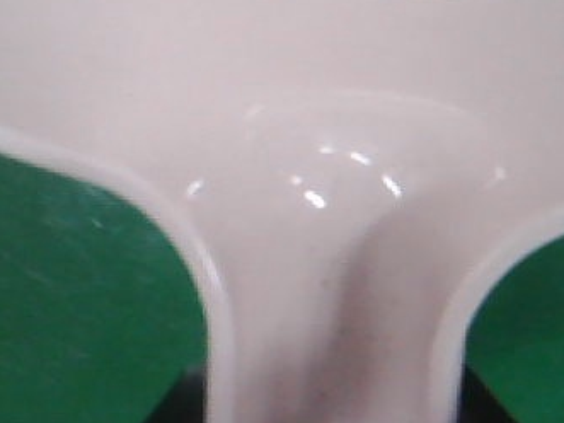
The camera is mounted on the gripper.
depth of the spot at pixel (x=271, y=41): 13.7 cm.
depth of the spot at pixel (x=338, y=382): 10.8 cm.
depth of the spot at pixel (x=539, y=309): 18.6 cm.
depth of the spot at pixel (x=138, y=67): 12.7 cm.
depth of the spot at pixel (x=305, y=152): 12.6 cm.
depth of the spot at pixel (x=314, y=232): 11.4 cm.
